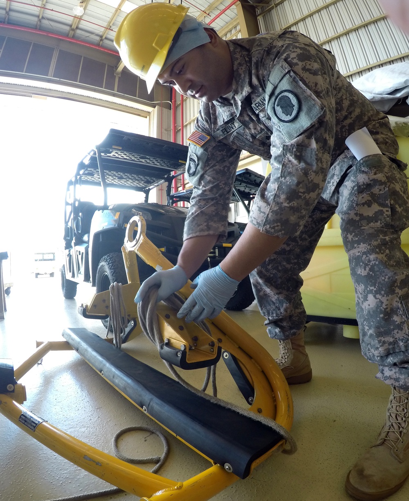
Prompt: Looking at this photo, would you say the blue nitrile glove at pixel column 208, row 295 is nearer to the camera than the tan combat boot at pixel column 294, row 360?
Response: Yep.

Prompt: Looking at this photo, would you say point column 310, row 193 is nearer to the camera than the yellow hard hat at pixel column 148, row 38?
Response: Yep.

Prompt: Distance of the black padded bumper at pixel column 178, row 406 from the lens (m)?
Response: Estimated at 1.082 meters.

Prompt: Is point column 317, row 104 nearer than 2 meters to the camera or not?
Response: Yep.

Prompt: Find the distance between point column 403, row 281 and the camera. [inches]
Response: Its depth is about 41.3 inches.

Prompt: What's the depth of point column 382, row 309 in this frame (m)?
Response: Maybe 1.048 meters.

